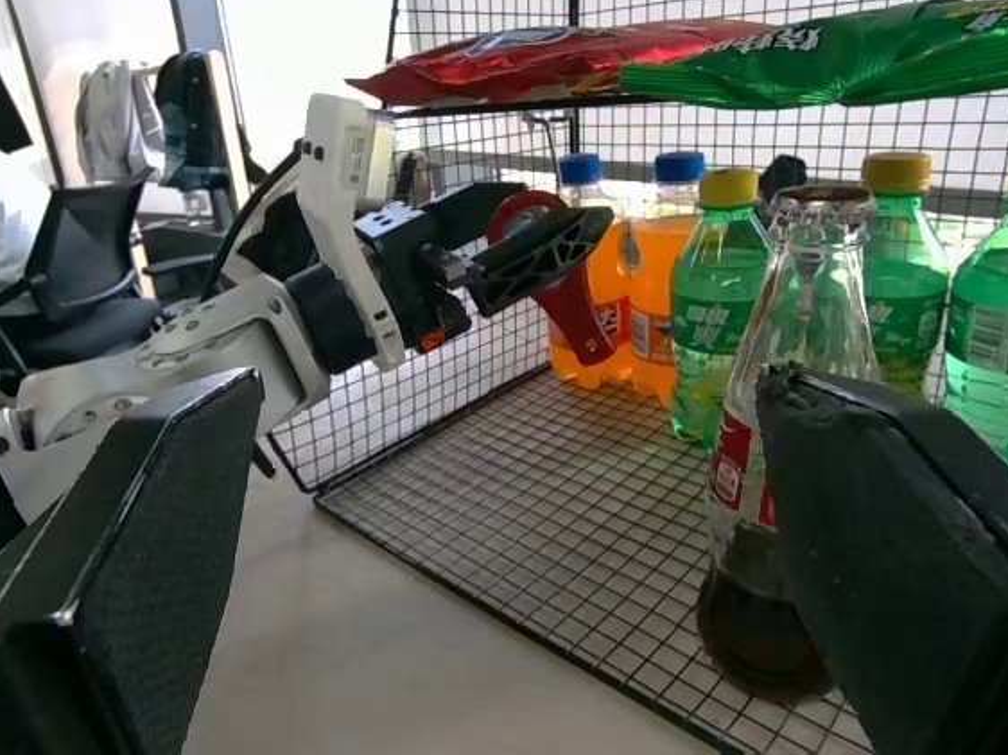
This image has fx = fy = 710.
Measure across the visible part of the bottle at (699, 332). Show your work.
True size ≈ 15.2 cm
Endpoints: (672, 425), (749, 169)
Size in the image = √((749 - 672)² + (425 - 169)²) = 267 px
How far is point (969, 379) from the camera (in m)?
0.318
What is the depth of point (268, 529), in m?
0.380
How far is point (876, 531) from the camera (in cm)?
7.1
